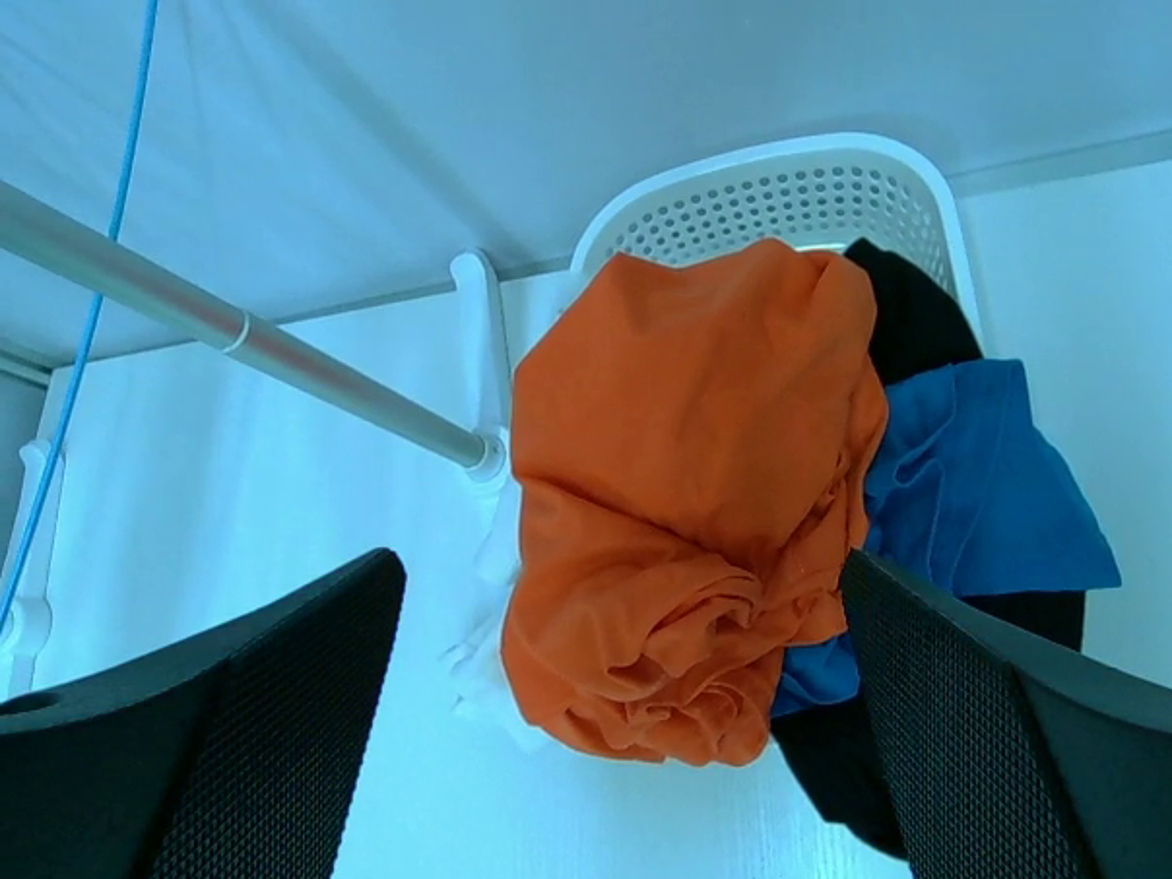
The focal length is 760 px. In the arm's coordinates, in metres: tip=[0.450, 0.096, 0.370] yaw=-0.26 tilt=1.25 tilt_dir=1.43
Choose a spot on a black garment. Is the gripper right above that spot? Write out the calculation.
Black garment: at (825, 742)
Spot straight below the gripper: (805, 661)
Offset right in the picture ~ 0.005 m
Offset up in the picture ~ -0.037 m
Picture right, in the arm's axes = (cos(yaw), sin(yaw)) = (cos(-0.26), sin(-0.26)) = (0.966, -0.257)
Picture up, in the arm's axes = (-sin(yaw), cos(yaw)) = (0.257, 0.966)
Move = offset right * picture right + offset up * picture up = 0.005 * (0.966, -0.257) + (-0.037) * (0.257, 0.966) = (-0.005, -0.037) m
New position = tip + move = (0.450, 0.096) + (-0.005, -0.037) = (0.445, 0.059) m
Length of the move = sqrt((-0.005)**2 + (-0.037)**2) = 0.037 m
Lined up (within 0.02 m)? 0.037 >= 0.02, so no
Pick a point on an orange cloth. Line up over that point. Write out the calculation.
Orange cloth: at (701, 408)
Spot straight below the gripper: (805, 661)
Offset right in the picture ~ -0.029 m
Offset up in the picture ~ 0.108 m
Picture right, in the arm's axes = (cos(yaw), sin(yaw)) = (cos(-0.26), sin(-0.26)) = (0.966, -0.257)
Picture up, in the arm's axes = (-sin(yaw), cos(yaw)) = (0.257, 0.966)
Move = offset right * picture right + offset up * picture up = -0.029 * (0.966, -0.257) + 0.108 * (0.257, 0.966) = (0.000, 0.112) m
New position = tip + move = (0.450, 0.096) + (0.000, 0.112) = (0.450, 0.208) m
Length of the move = sqrt(0.000**2 + 0.112**2) = 0.112 m
Lined up to begin with (within 0.02 m)? 0.112 >= 0.02, so no
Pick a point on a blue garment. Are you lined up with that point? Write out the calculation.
Blue garment: at (976, 505)
Spot straight below the gripper: (805, 661)
Offset right in the picture ~ 0.085 m
Offset up in the picture ~ 0.066 m
Picture right, in the arm's axes = (cos(yaw), sin(yaw)) = (cos(-0.26), sin(-0.26)) = (0.966, -0.257)
Picture up, in the arm's axes = (-sin(yaw), cos(yaw)) = (0.257, 0.966)
Move = offset right * picture right + offset up * picture up = 0.085 * (0.966, -0.257) + 0.066 * (0.257, 0.966) = (0.099, 0.042) m
New position = tip + move = (0.450, 0.096) + (0.099, 0.042) = (0.549, 0.138) m
Length of the move = sqrt(0.099**2 + 0.042**2) = 0.108 m
Lined up (within 0.02 m)? 0.108 >= 0.02, so no
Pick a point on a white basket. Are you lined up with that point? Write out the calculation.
White basket: at (817, 193)
Spot straight below the gripper: (805, 661)
Offset right in the picture ~ 0.027 m
Offset up in the picture ~ 0.300 m
Picture right, in the arm's axes = (cos(yaw), sin(yaw)) = (cos(-0.26), sin(-0.26)) = (0.966, -0.257)
Picture up, in the arm's axes = (-sin(yaw), cos(yaw)) = (0.257, 0.966)
Move = offset right * picture right + offset up * picture up = 0.027 * (0.966, -0.257) + 0.300 * (0.257, 0.966) = (0.103, 0.283) m
New position = tip + move = (0.450, 0.096) + (0.103, 0.283) = (0.553, 0.379) m
Length of the move = sqrt(0.103**2 + 0.283**2) = 0.301 m
Lined up (within 0.02 m)? 0.301 >= 0.02, so no
